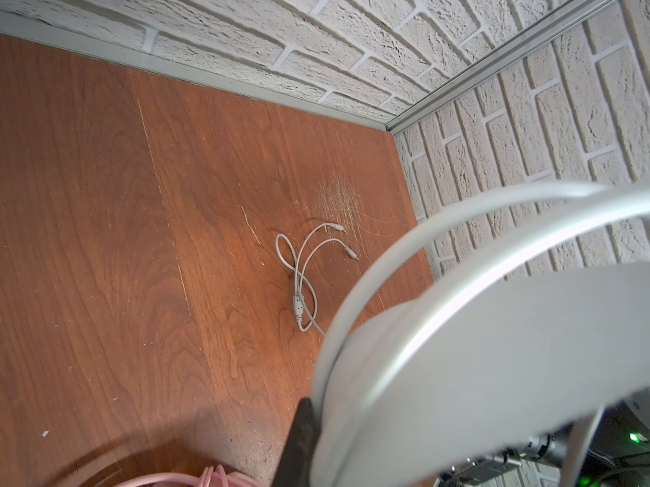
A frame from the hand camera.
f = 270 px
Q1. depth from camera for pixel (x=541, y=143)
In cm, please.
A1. 57.7 centimeters.

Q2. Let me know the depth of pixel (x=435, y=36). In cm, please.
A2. 49.9 centimeters.

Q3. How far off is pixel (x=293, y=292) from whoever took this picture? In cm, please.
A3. 39.3 centimeters.

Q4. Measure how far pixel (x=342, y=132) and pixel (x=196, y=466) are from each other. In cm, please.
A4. 54.6 centimeters.

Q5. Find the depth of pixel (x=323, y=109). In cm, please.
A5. 56.7 centimeters.

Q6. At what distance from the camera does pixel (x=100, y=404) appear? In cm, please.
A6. 22.6 centimeters.

